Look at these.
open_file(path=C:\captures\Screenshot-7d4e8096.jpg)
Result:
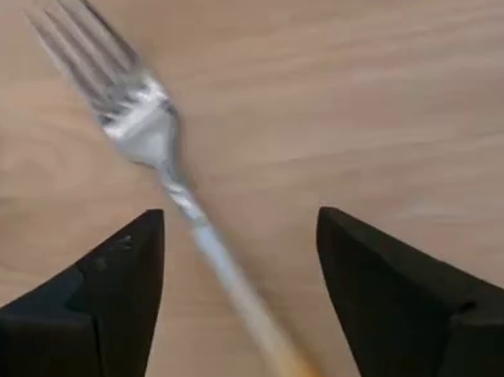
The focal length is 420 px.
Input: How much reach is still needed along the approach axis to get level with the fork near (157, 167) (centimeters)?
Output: 4.8
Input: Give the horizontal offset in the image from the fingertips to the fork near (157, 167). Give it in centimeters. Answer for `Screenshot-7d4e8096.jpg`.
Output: left 2.6
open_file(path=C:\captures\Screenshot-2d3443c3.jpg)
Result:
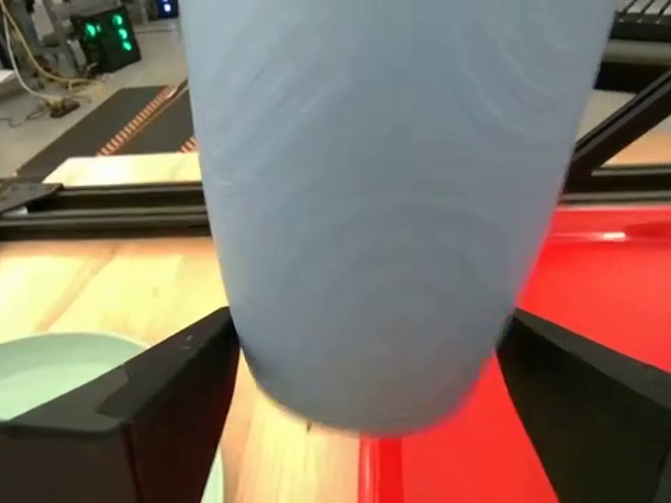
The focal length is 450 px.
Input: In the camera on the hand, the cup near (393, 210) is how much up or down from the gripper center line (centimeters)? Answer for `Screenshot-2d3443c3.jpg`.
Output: up 3.8
